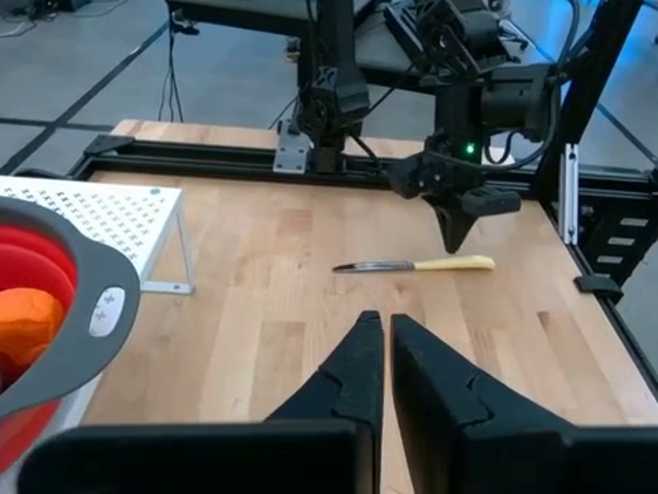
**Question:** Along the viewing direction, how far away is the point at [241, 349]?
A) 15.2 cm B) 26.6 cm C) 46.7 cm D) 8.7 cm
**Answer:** C

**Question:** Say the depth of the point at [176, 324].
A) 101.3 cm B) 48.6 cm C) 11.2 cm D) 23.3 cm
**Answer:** B

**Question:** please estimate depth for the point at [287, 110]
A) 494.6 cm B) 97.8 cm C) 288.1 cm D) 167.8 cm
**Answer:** C

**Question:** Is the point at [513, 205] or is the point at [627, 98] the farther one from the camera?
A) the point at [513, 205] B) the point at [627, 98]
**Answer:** B

